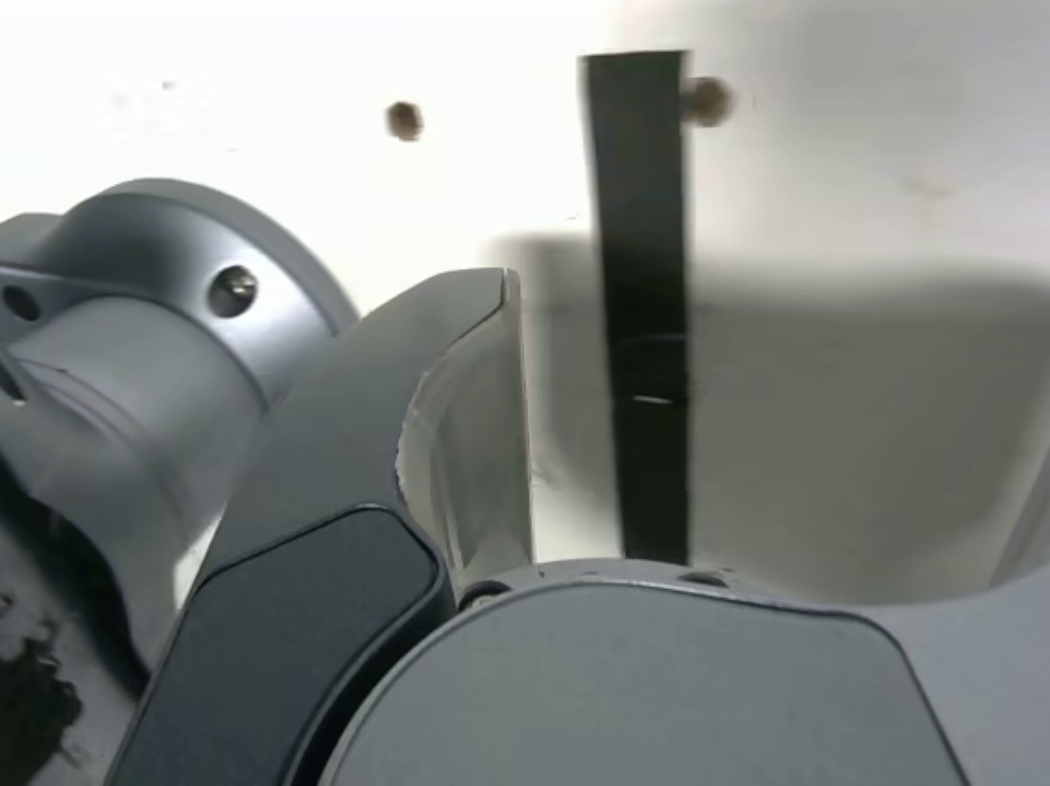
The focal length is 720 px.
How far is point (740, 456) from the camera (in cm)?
17.8
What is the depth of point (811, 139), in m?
0.133
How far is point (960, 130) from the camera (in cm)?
12.5
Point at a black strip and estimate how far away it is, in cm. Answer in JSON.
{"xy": [633, 89], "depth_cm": 13.8}
